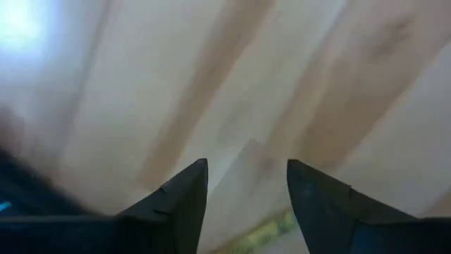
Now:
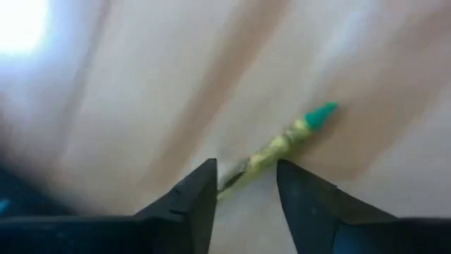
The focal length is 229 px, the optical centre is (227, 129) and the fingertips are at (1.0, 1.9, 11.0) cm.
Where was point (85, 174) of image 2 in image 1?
[82, 174]
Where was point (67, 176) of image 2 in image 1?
[65, 176]
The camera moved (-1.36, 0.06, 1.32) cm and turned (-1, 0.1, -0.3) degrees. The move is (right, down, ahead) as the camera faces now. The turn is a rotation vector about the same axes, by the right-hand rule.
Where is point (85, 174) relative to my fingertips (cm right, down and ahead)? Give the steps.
Same point in image 1: (82, 174)
Lens distortion: small
Without the rotation = (82, 174) rotated by (1, -0.1, 0.3) degrees = (82, 169)
Shift in y = 169 - 174 = -5 px, too small to triangulate
Depth by eye: about 14.5 cm
Right of the camera = (x - centre x) * depth / focal length = (85 - 227) * 14.5 / 229 = -9.0 cm
Down from the camera = (y - centre y) * depth / focal length = (174 - 129) * 14.5 / 229 = 2.8 cm
Offset = (right, down, depth) - fingertips = (-9.0, 2.8, 14.5) - (1.0, 1.9, 11.0) = (-10.0, 0.9, 3.5) cm
If I closed now, would that point be between the fingertips? no
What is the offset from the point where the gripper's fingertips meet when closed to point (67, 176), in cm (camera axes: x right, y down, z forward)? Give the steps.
Same point in image 1: (65, 176)
Lens distortion: small
Without the rotation = (65, 176) rotated by (1, -0.1, 0.3) degrees = (65, 171)
Shift in y = 171 - 176 = -5 px, too small to triangulate
Depth by eye: about 14.9 cm
Right of the camera: about -10.6 cm
Down from the camera: about 3.1 cm
Offset = (right, down, depth) - fingertips = (-10.6, 3.1, 14.9) - (1.0, 1.9, 11.0) = (-11.6, 1.2, 3.9) cm
If I closed now, would that point be between the fingertips? no
